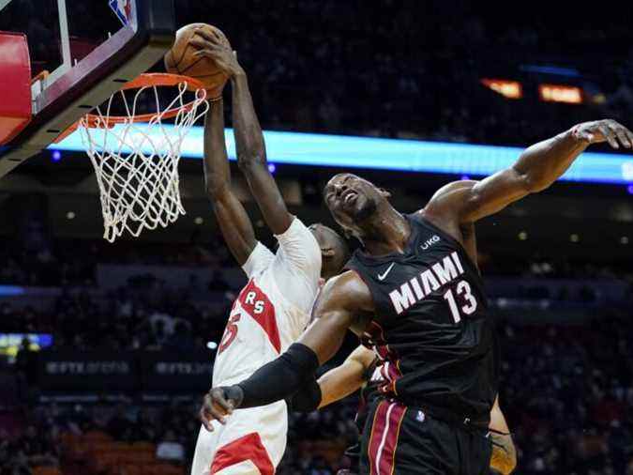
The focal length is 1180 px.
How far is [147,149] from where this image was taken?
237 inches

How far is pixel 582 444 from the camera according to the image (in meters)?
16.8

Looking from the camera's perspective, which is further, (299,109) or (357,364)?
(299,109)

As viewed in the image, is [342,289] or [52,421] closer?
[342,289]

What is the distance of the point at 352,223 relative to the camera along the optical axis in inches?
171

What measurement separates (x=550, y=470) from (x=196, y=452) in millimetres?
11813

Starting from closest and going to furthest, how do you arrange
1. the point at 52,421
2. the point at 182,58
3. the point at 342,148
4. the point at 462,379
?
the point at 462,379, the point at 182,58, the point at 52,421, the point at 342,148

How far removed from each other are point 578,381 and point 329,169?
5.29 m

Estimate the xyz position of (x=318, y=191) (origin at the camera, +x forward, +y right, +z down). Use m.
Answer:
(20.53, 0.03, -0.80)

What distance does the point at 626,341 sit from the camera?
21.0m

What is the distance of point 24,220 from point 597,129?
16.9 meters

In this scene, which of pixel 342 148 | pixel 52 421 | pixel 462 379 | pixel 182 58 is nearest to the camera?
pixel 462 379

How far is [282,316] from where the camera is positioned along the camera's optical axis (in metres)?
4.81

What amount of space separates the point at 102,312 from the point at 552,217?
11.3m

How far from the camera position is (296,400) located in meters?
4.64

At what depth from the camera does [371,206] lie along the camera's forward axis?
4.30m

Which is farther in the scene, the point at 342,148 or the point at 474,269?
the point at 342,148

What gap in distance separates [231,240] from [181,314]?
1279cm

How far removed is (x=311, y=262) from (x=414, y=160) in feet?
51.0

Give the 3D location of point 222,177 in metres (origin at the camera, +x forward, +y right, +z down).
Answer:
(5.25, -0.42, -0.26)

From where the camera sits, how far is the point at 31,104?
4650mm

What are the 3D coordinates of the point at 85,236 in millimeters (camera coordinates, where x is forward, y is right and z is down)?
(23489, -4582, -28)

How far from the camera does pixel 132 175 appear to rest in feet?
17.7
